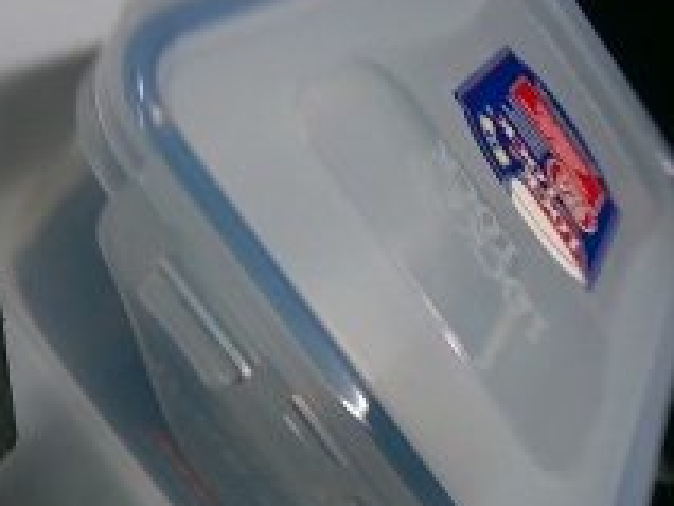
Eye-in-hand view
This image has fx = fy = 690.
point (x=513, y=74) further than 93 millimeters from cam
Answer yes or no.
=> yes
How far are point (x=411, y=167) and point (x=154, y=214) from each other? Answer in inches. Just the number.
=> 2.1
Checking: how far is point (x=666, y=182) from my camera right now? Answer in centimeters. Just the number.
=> 21.7
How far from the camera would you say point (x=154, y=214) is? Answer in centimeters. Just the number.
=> 9.1
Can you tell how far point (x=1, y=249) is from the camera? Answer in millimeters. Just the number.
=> 139
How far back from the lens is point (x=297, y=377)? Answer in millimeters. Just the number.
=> 94
